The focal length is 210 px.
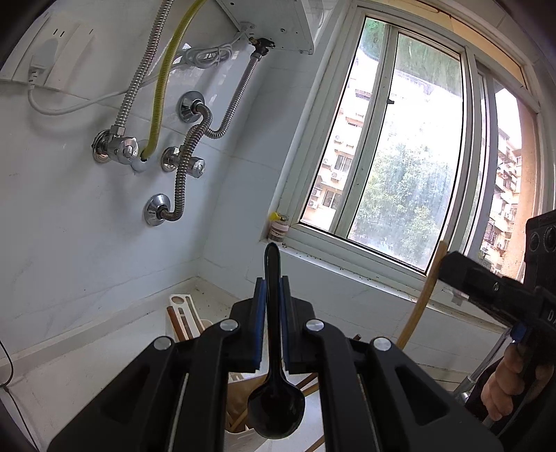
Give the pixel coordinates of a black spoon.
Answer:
(275, 399)

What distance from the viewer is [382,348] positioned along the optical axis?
62 mm

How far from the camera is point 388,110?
521 mm

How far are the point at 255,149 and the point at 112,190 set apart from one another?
0.369 m

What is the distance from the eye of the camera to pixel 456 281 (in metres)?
0.084

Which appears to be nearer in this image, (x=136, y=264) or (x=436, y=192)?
(x=136, y=264)

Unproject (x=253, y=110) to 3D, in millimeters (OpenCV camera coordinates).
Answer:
(-60, -334, 514)

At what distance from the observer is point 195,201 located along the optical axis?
47.4 centimetres

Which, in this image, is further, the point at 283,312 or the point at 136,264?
the point at 136,264

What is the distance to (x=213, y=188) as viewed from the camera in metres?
0.526

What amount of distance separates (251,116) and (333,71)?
11.96 inches

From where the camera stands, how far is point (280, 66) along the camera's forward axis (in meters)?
0.477

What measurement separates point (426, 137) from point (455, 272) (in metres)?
0.645

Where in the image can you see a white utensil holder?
(240, 434)

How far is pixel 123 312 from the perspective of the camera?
333 millimetres

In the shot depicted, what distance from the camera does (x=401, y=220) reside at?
0.552m

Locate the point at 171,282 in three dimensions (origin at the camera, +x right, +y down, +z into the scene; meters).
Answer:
(-0.264, 0.125, 0.488)

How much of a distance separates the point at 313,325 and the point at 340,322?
493mm

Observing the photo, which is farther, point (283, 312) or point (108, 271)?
point (108, 271)
